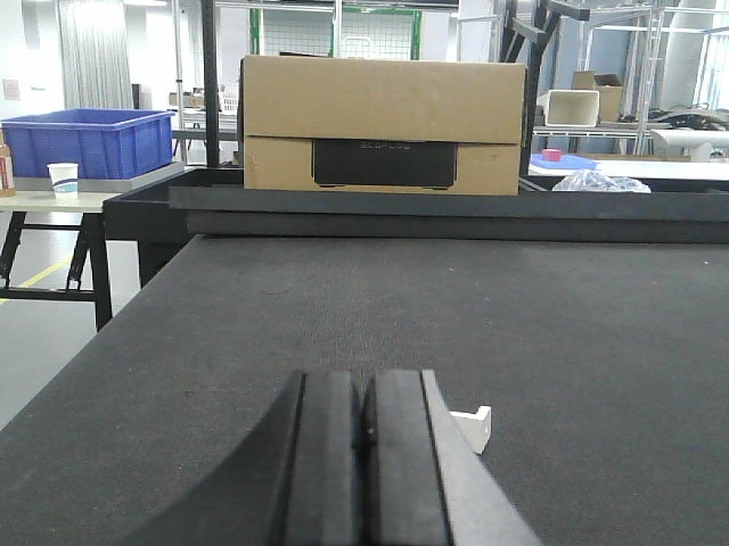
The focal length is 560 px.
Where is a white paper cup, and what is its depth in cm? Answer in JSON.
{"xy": [63, 178], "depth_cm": 135.4}
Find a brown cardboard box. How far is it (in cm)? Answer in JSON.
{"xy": [382, 120], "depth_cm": 92.3}
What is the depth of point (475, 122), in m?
0.933
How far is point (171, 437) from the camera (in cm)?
40.0
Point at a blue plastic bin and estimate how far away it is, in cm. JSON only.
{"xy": [85, 141], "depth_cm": 141.3}
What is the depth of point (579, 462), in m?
0.380
